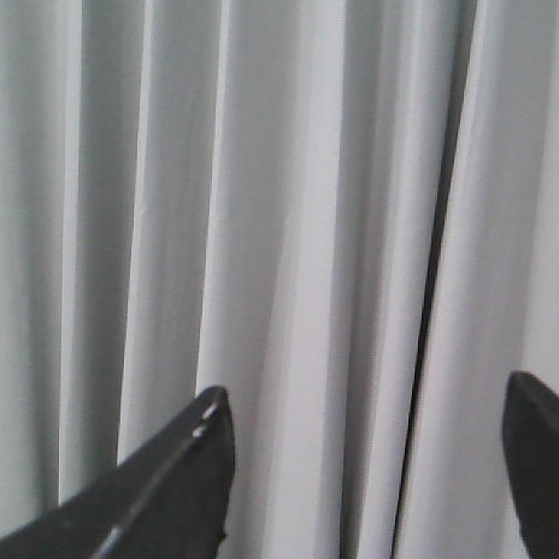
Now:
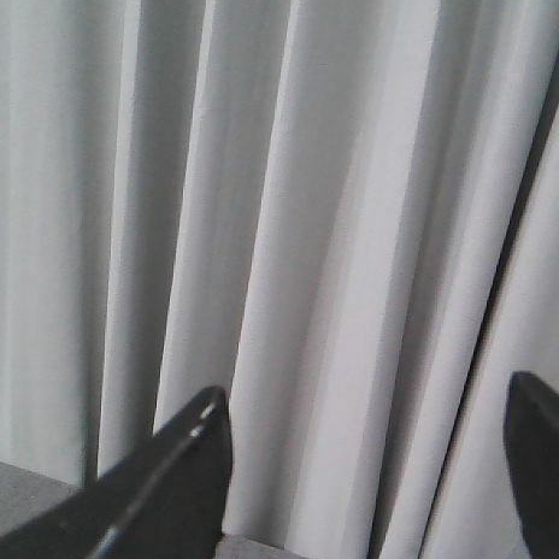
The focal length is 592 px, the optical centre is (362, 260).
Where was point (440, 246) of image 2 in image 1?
[374, 285]
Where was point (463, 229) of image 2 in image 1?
[391, 267]
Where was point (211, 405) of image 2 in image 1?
on the gripper
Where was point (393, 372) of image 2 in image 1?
[345, 405]
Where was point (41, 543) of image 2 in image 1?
on the gripper
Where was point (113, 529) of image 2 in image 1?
on the gripper
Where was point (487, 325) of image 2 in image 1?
[424, 350]
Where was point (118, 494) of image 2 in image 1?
on the gripper
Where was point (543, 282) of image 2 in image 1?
[466, 304]
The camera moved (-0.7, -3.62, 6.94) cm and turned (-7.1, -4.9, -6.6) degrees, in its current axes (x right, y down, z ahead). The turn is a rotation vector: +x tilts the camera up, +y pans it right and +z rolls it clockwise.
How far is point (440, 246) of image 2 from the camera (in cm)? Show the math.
Match in image 1: (374, 285)
Lens distortion: small
Without the rotation = (374, 285) rotated by (7.1, 4.9, 6.6) degrees = (426, 216)
Shift in y = 216 - 246 = -30 px
Pixels from centre = 216 - 260 = -44 px
Depth = (focal length * move down - pixels from centre * move ahead) / shift = (592 * (-3.62) - (-44) * 6.94) / (-30) = (-2143.04 - (-305.36)) / (-30) = -1837.68 / (-30) = 61.3 cm
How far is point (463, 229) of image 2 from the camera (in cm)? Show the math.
Match in image 1: (391, 267)
Lens distortion: small
Without the rotation = (391, 267) rotated by (7.1, 4.9, 6.6) degrees = (446, 200)
Shift in y = 200 - 229 = -29 px
Pixels from centre = 200 - 260 = -60 px
Depth = (focal length * move down - pixels from centre * move ahead) / shift = (592 * (-3.62) - (-60) * 6.94) / (-29) = (-2143.04 - (-416.4)) / (-29) = -1726.64 / (-29) = 59.5 cm
